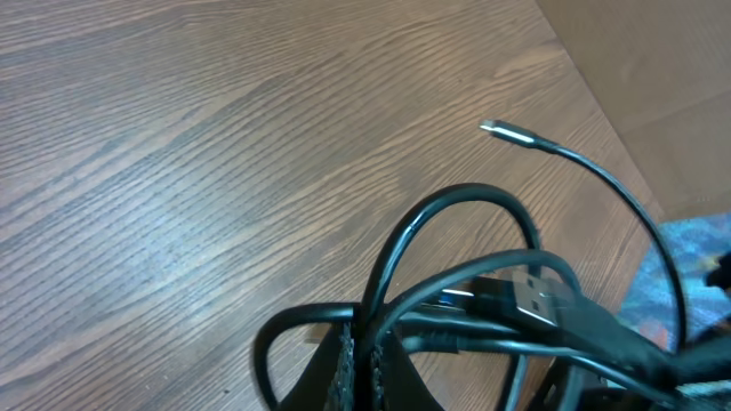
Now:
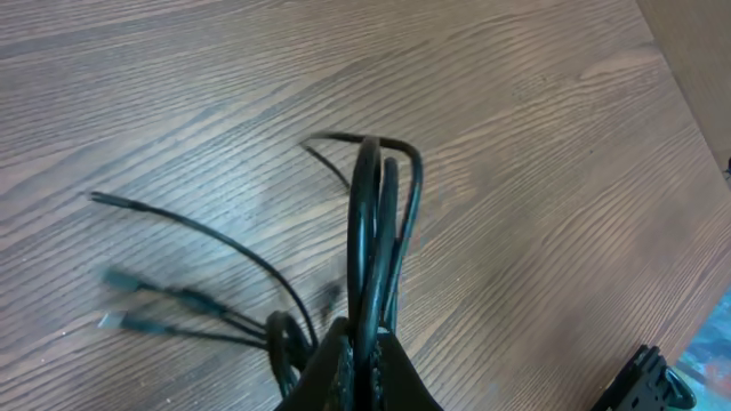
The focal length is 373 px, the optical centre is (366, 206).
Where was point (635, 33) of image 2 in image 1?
[539, 32]
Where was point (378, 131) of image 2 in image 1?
[301, 147]
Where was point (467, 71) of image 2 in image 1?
[385, 79]
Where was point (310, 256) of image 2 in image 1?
[240, 283]
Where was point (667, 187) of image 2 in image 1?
[583, 170]
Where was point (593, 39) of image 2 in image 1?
[501, 39]
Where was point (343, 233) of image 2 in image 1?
[273, 254]
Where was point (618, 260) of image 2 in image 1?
[547, 244]
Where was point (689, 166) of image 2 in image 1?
[599, 148]
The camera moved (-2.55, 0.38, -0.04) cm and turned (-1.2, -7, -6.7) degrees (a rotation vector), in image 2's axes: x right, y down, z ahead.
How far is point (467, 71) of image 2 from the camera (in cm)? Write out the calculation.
Match in image 1: (385, 79)
Lens distortion: small
With the camera's turn undone = (385, 79) rotated by (1.2, 7, 6.7) degrees = (447, 74)
Parallax in x = 447 − 467 = -20 px
Pixels from centre = 447 − 366 = 81 px
Depth = (focal length × move right − pixels from centre × move ahead) / parallax = (373 × (-2.55) − 81 × (-0.04)) / (-20) = (-951.15 − (-3.24)) / (-20) = -947.91 / (-20) = 47.4 cm
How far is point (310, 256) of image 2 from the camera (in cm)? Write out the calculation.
Match in image 1: (240, 283)
Lens distortion: small
With the camera's turn undone = (240, 283) rotated by (1.2, 7, 6.7) degrees = (282, 260)
Parallax in x = 282 − 310 = -28 px
Pixels from centre = 282 − 366 = -84 px
Depth = (focal length × move right − pixels from centre × move ahead) / parallax = (373 × (-2.55) − (-84) × (-0.04)) / (-28) = (-951.15 − 3.36) / (-28) = -954.51 / (-28) = 34.1 cm
